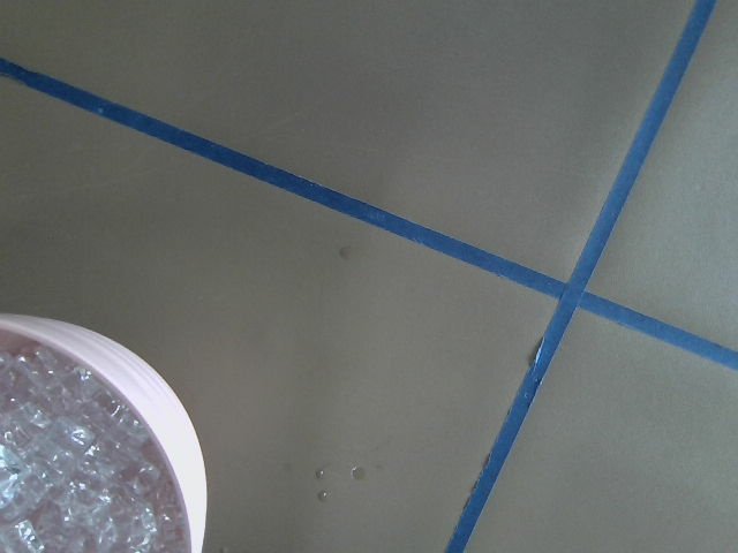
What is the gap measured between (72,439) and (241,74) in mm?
215

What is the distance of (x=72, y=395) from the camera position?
0.274m

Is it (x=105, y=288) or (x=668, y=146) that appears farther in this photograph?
(x=105, y=288)

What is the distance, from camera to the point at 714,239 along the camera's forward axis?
29.7cm

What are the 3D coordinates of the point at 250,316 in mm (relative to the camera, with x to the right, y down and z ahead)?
(-70, 24, 312)

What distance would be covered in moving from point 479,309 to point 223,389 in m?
0.158

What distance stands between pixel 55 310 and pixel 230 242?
11.3 centimetres

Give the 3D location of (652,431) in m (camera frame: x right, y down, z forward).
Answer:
(0.164, 0.092, 0.311)

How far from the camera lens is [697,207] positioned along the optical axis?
29.6 cm

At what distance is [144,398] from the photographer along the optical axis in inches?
9.11

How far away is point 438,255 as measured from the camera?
30.4 cm

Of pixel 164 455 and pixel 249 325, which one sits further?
pixel 249 325

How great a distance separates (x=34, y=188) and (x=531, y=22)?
0.296 metres

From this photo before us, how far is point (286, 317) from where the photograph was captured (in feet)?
1.022

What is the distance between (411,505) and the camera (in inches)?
12.64

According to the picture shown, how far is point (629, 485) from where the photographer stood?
315 millimetres

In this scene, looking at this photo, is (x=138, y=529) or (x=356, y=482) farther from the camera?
(x=356, y=482)

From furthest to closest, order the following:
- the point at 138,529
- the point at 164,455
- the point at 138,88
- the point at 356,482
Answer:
the point at 356,482 > the point at 138,88 > the point at 138,529 > the point at 164,455

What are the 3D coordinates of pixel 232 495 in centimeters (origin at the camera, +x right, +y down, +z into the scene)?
(-8.4, 13.5, 32.5)

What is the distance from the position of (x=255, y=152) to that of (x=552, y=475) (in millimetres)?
256

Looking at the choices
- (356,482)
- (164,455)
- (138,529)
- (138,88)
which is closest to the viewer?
(164,455)

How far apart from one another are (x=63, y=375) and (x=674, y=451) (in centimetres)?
34.2

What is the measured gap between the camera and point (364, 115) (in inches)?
11.70
